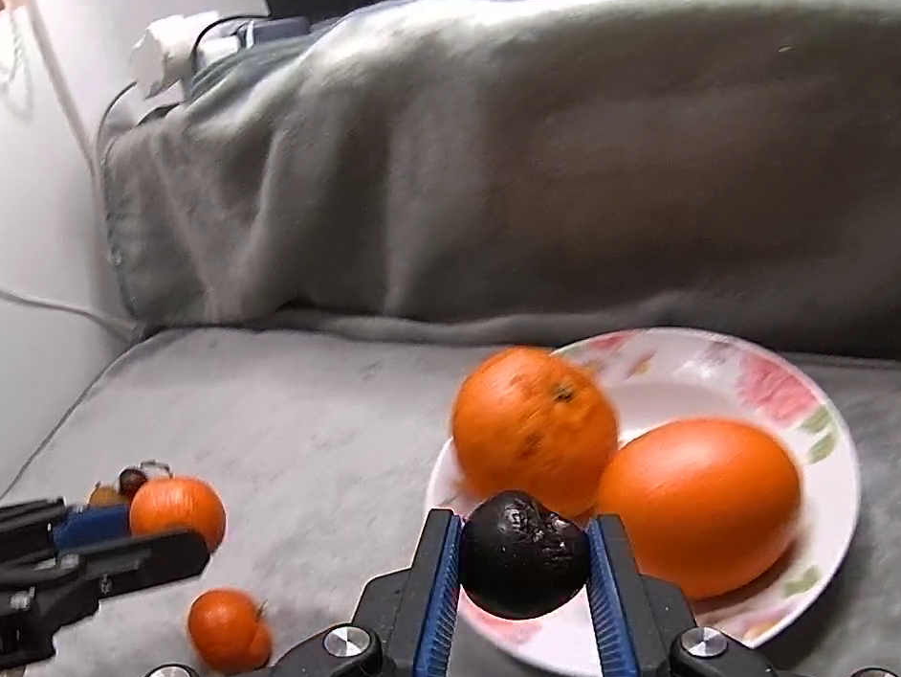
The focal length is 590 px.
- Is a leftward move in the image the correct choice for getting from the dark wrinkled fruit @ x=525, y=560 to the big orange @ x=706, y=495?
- No
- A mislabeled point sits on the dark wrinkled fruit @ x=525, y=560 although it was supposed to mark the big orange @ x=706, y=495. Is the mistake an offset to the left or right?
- Left
